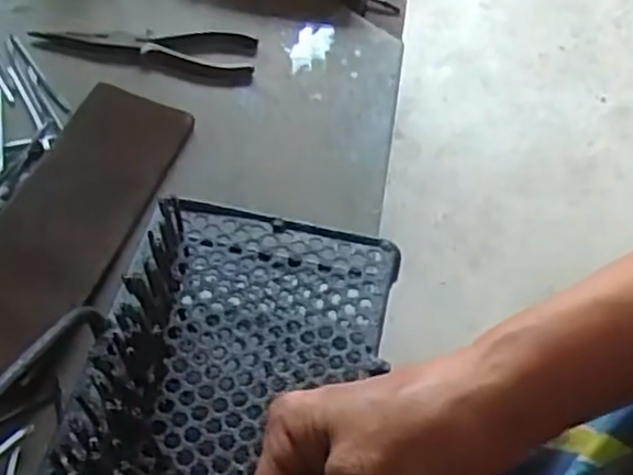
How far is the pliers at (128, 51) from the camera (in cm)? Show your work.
Edge pixels: (34, 38), (258, 39)
Physical size across the line of sight: about 19.1 cm
Size in pixels = sqrt((258 - 34)^2 + (39 - 38)^2) = 224 px
Focal length: about 780 px
Distance = focal length * physical size / size in pixels = 780 * 19.1 / 224 = 66.5 cm
